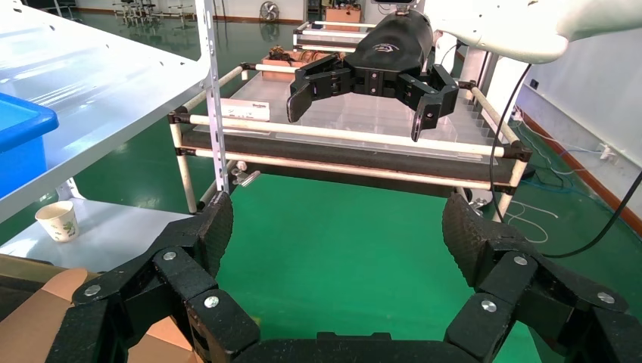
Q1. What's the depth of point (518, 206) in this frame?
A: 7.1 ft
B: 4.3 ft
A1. A

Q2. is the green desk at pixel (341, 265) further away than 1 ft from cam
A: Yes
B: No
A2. A

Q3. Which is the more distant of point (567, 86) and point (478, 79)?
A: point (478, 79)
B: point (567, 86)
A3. B

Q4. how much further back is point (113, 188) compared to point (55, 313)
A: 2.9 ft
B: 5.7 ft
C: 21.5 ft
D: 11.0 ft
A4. B

